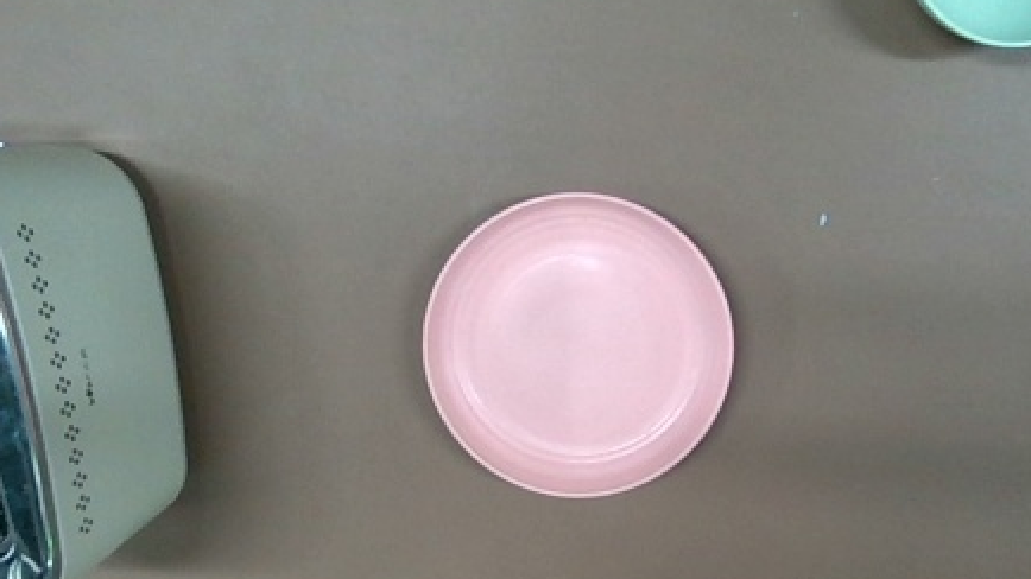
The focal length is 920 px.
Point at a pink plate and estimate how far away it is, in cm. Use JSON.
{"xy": [578, 328], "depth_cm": 60.9}
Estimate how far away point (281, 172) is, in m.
0.59
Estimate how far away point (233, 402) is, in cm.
63.0
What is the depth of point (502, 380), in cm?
61.9
